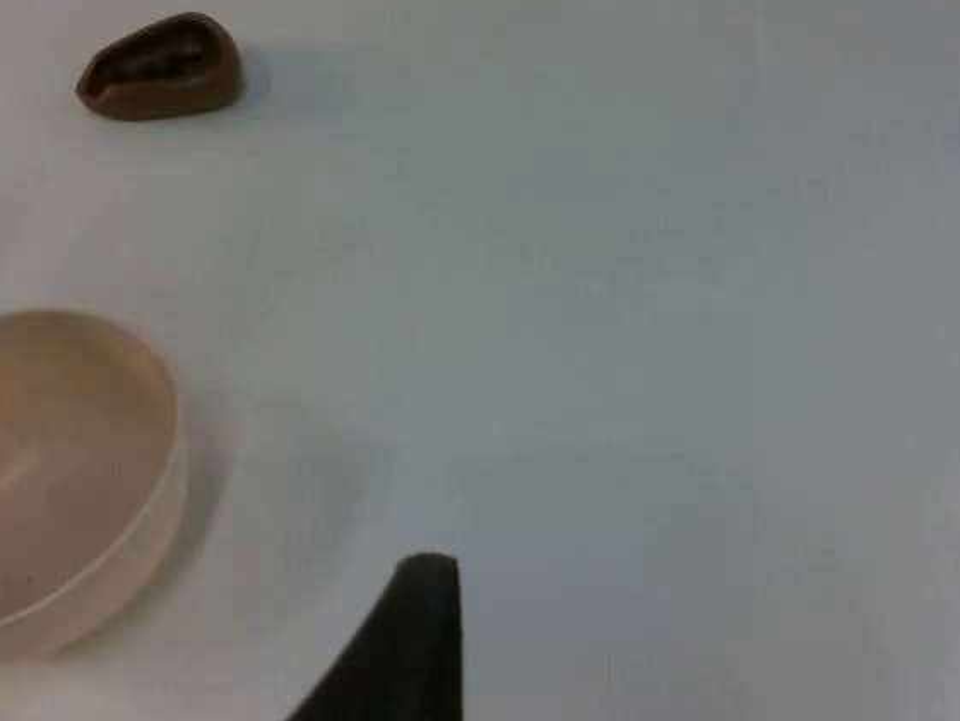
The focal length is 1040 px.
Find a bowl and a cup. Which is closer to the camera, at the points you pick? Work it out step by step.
Bowl: pixel (55, 475), depth ≈ 45.9 cm
Cup: pixel (160, 67), depth ≈ 61.2 cm
Comparison: 45.9 < 61.2
Closer: bowl
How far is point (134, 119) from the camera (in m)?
0.62
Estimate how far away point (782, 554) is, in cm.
42.4
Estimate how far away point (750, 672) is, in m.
0.39
